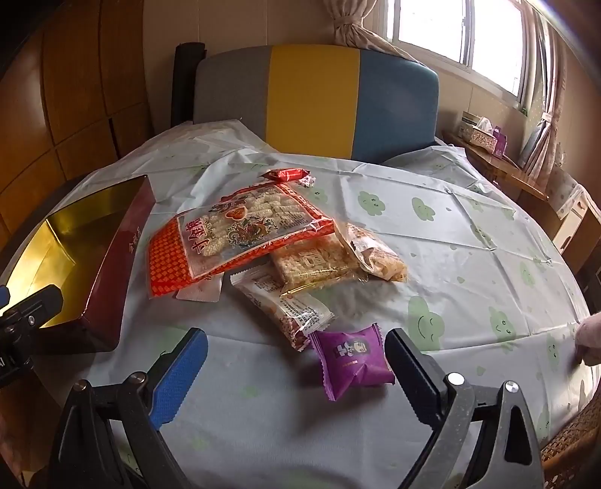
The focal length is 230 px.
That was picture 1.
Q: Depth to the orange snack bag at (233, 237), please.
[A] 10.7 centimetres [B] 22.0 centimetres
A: [B] 22.0 centimetres
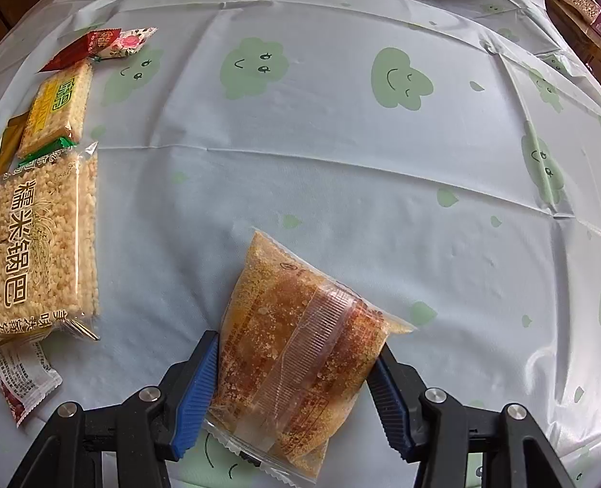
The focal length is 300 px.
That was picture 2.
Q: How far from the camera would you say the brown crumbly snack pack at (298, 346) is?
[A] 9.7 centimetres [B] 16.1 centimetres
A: [A] 9.7 centimetres
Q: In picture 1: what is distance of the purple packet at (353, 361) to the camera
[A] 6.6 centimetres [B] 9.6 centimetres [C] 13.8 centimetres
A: [C] 13.8 centimetres
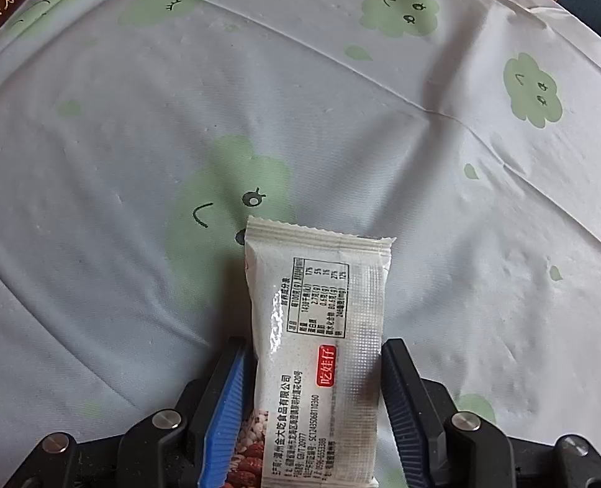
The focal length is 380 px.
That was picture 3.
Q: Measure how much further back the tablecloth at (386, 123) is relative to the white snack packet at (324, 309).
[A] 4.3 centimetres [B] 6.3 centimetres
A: [A] 4.3 centimetres
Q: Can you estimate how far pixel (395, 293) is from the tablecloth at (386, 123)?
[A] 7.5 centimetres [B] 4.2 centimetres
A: [A] 7.5 centimetres
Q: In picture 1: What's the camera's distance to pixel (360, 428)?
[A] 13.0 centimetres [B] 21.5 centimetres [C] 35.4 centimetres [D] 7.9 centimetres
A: [A] 13.0 centimetres
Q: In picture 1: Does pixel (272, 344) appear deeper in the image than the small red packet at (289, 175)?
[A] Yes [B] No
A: [B] No
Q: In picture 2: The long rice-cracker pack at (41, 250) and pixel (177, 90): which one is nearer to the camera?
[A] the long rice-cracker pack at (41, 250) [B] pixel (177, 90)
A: [A] the long rice-cracker pack at (41, 250)
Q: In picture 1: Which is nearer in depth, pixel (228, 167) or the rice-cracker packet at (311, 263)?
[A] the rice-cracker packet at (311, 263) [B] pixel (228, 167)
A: [A] the rice-cracker packet at (311, 263)
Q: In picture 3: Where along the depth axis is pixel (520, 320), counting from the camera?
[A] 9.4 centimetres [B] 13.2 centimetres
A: [B] 13.2 centimetres
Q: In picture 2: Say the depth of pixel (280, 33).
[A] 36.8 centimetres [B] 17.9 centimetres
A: [B] 17.9 centimetres
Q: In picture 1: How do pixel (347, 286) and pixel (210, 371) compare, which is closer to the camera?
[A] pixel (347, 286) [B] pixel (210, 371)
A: [B] pixel (210, 371)
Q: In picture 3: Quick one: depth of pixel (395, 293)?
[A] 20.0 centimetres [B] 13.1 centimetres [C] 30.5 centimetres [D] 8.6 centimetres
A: [B] 13.1 centimetres
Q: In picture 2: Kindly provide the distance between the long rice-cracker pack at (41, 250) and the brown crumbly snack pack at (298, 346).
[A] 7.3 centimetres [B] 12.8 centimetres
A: [B] 12.8 centimetres
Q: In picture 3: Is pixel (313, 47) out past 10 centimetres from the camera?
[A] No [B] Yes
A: [B] Yes
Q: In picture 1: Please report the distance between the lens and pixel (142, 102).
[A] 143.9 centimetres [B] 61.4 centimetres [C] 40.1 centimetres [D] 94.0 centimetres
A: [D] 94.0 centimetres
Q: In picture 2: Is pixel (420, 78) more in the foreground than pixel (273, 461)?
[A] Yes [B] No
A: [B] No
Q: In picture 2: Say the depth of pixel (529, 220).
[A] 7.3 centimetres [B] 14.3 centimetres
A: [B] 14.3 centimetres
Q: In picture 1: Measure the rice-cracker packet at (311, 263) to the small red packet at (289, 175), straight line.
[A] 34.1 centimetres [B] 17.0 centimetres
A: [B] 17.0 centimetres
